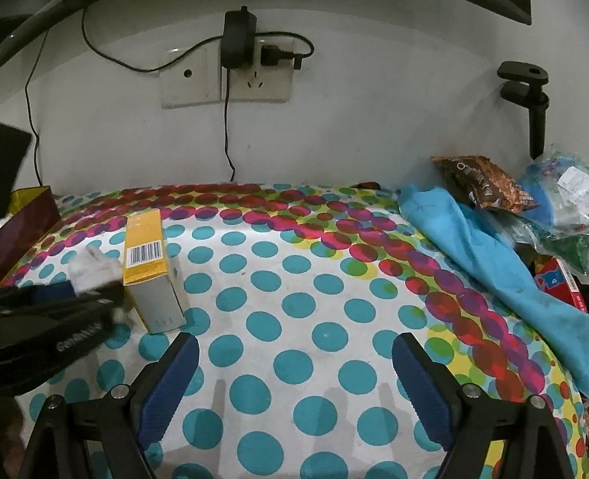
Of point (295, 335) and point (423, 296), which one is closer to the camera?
point (295, 335)

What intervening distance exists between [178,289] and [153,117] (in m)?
0.26

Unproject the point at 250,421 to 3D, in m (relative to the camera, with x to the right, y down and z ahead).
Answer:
(-0.024, 0.098, 0.119)

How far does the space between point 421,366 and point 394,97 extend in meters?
0.34

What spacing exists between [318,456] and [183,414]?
7.8 cm

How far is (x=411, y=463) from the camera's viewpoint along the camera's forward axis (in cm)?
9.5

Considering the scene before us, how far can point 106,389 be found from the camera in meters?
0.12

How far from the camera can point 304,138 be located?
33.6cm

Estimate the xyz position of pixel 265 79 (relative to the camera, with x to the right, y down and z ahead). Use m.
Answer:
(-0.036, -0.198, 0.284)

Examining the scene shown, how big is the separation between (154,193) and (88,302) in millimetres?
268

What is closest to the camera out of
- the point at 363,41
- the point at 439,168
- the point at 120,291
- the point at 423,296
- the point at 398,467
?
the point at 398,467

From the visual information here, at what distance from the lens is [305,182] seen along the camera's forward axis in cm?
37.2

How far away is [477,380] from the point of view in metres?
0.13

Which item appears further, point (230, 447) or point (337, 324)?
point (337, 324)

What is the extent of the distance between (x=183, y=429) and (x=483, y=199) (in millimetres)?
346

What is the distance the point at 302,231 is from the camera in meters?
0.27

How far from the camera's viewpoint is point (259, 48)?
258mm

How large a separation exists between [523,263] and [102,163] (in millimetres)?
586

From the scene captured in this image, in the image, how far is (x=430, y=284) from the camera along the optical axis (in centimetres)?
21.4

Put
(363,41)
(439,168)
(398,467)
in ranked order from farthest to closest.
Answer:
(439,168) → (363,41) → (398,467)

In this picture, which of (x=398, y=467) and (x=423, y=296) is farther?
(x=423, y=296)

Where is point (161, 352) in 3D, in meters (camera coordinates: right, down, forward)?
(-0.089, 0.073, 0.149)

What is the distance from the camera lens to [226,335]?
0.17m
